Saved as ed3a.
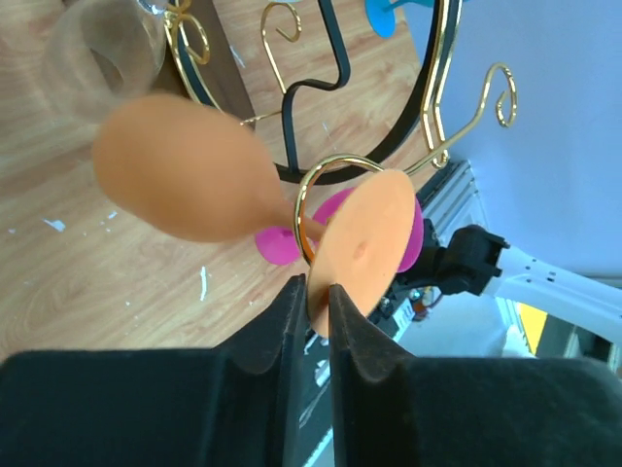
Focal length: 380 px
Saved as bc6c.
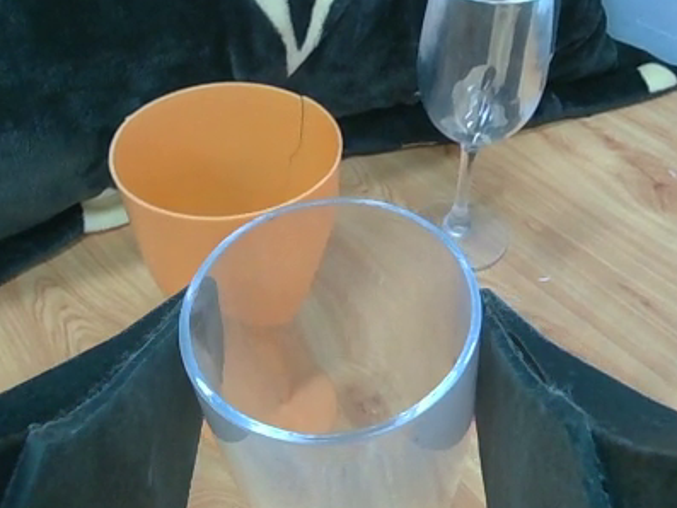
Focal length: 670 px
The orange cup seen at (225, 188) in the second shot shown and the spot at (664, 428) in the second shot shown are 241mm apart.
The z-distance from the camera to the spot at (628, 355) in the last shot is 376mm.
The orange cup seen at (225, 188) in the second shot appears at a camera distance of 292mm.
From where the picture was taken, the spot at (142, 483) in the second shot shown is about 100mm away.
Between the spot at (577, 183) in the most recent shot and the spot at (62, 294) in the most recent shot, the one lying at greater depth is the spot at (577, 183) in the most recent shot.
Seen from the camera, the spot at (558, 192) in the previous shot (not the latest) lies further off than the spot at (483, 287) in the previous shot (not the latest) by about 212mm.
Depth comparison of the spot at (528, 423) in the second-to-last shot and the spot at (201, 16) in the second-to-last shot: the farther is the spot at (201, 16) in the second-to-last shot.
